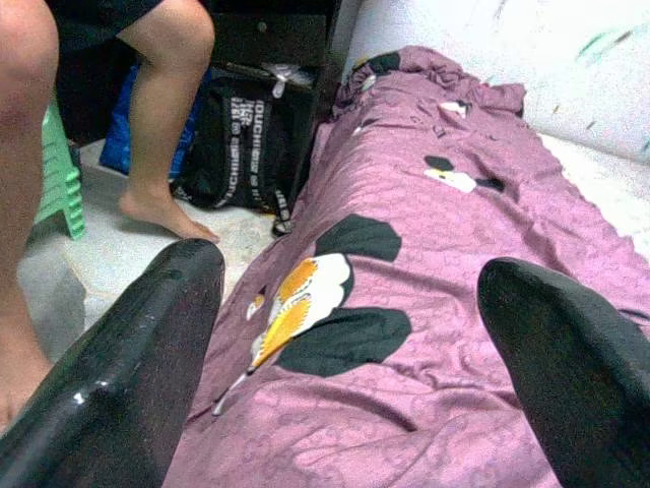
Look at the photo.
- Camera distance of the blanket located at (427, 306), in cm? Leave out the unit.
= 33.1
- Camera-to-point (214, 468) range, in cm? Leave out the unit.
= 20.1
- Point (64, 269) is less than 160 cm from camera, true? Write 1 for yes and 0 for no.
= 1
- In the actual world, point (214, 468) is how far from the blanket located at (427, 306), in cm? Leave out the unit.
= 19.9
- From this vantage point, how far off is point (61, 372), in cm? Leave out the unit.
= 5.6
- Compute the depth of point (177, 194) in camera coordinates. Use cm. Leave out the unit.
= 116.6
